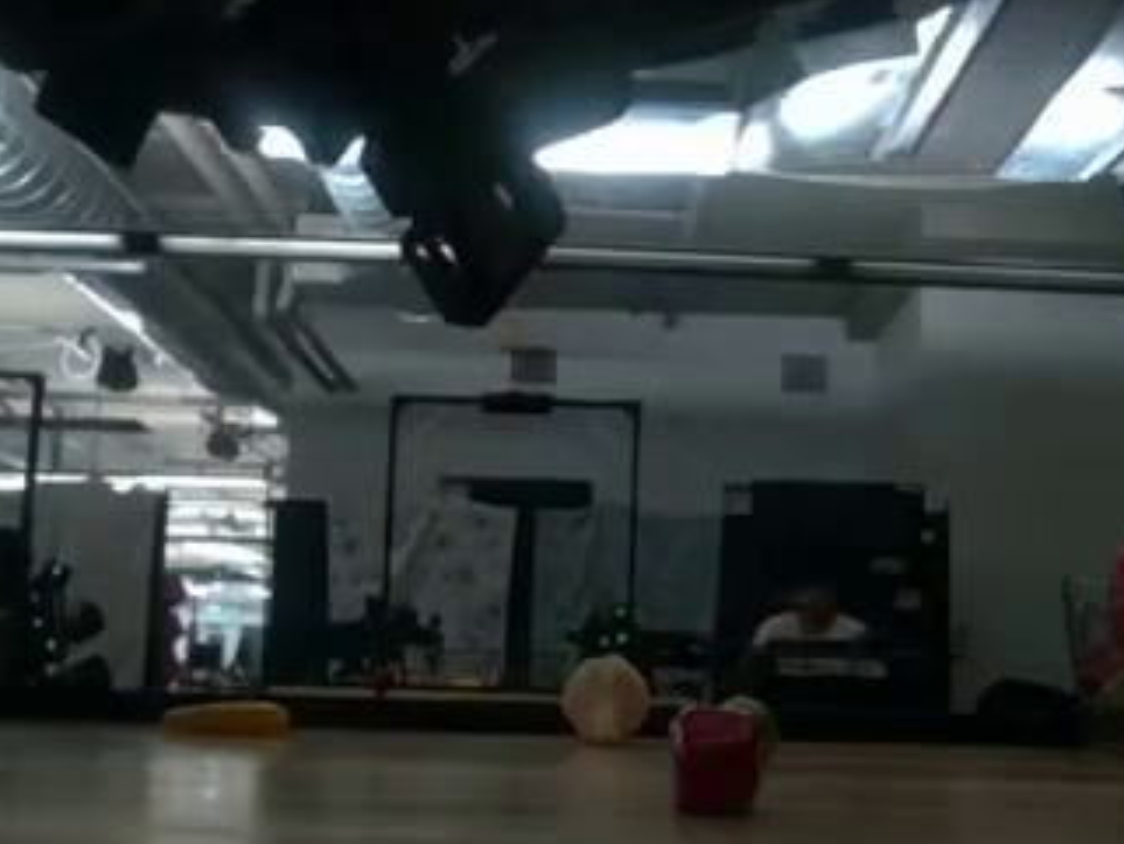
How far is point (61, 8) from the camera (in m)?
0.381
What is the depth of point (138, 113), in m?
0.392
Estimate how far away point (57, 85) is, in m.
0.370
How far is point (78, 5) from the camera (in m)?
0.360
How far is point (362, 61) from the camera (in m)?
0.335
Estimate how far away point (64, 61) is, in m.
0.370
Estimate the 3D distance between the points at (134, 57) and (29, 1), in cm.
5.3
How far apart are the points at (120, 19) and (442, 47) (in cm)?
9.8
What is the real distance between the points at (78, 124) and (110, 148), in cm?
1.3
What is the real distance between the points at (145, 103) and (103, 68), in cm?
1.6
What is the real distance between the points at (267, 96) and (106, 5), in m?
0.075
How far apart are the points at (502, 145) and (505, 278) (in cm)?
8.1
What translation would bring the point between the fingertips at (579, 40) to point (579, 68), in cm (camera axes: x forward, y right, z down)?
-0.3, 0.0, 0.8
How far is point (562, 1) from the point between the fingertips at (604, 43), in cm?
1.7
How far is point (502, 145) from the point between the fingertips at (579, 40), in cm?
3.3
